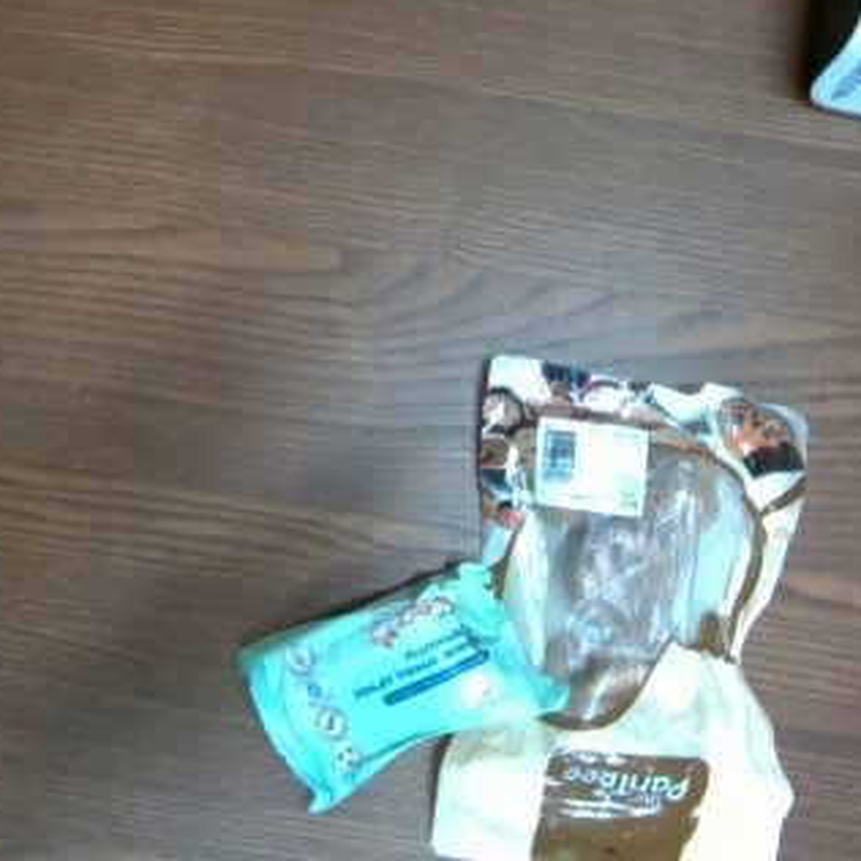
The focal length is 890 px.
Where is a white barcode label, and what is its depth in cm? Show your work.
Pixel: (592, 478)
Endpoints: (540, 460), (645, 473)
Size in the image = √((645 - 540)² + (473 - 460)²) = 106 px
True size ≈ 4.7 cm
Depth = focal length × true size / size in the image = 890 × 4.7 / 106 = 39.5 cm
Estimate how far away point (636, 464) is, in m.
0.40
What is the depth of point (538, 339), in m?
0.43
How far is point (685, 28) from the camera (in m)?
0.45
